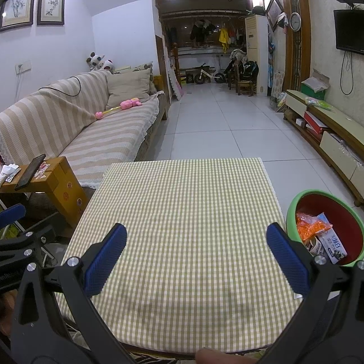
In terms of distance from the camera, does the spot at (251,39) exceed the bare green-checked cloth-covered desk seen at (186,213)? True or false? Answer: True.
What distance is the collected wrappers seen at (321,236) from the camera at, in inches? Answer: 12.7 inches.
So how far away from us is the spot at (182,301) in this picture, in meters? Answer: 0.260 meters.
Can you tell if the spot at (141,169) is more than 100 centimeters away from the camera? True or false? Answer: False.
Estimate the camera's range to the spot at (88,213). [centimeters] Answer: 44.7 centimeters.
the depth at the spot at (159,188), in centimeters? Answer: 49.6 centimeters.
